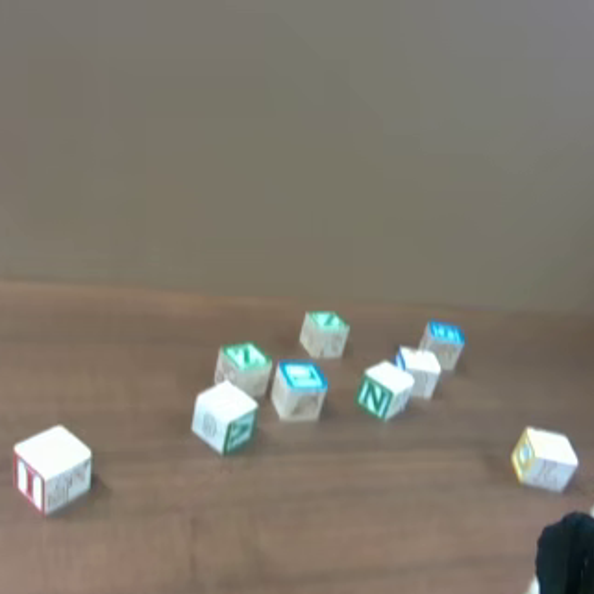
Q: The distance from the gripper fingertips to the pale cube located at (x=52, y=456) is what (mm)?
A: 258 millimetres
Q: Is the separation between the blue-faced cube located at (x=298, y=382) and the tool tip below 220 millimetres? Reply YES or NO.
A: NO
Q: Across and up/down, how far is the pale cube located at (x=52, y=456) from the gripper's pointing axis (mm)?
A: 116 millimetres left, 129 millimetres down
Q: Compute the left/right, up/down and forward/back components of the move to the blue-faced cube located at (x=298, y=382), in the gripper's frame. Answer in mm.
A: 23 millimetres right, 152 millimetres down, 309 millimetres forward
